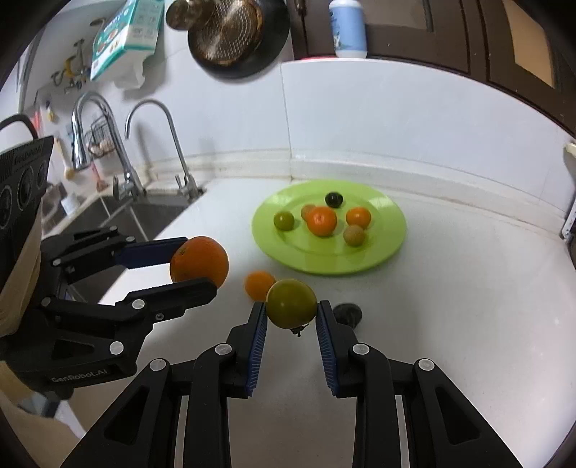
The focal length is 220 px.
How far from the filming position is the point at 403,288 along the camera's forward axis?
0.223 m

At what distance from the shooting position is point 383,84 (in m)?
0.272

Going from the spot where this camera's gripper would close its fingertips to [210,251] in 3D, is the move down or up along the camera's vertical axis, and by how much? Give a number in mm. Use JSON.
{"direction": "up", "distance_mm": 34}

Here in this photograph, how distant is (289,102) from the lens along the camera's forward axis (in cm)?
35.3

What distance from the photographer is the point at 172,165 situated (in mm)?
552

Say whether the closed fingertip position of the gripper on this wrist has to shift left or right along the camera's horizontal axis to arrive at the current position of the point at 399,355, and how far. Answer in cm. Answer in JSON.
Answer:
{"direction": "right", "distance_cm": 9.8}

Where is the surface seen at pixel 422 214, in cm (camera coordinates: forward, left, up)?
(31.7, -21.7, 5.4)

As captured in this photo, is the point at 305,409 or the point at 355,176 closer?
the point at 305,409

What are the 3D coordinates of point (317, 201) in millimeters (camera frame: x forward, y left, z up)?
(359, -44, 75)

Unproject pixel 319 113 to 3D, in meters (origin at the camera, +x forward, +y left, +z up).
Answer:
(0.350, -0.052, 0.245)

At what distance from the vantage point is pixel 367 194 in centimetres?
34.4

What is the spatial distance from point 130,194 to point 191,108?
340 mm

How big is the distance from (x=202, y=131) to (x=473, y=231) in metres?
0.602

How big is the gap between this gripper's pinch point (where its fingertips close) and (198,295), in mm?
56

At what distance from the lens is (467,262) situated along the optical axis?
233mm

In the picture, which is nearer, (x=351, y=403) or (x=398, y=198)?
(x=351, y=403)

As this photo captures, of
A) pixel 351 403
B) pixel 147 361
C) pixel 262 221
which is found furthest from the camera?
pixel 262 221

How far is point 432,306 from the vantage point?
0.199 metres

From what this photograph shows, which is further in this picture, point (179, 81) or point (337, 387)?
point (179, 81)

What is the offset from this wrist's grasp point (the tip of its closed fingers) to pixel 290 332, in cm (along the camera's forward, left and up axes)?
(7.4, 0.2, -4.5)

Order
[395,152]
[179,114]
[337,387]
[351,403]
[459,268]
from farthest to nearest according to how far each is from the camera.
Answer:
[179,114] → [395,152] → [459,268] → [351,403] → [337,387]

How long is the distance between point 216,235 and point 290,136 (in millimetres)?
244

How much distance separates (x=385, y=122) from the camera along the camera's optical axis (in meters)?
0.319

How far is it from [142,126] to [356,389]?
76.4 cm

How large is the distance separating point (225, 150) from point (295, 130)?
182 millimetres

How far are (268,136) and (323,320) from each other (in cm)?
42.0

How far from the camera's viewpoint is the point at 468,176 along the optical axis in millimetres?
306
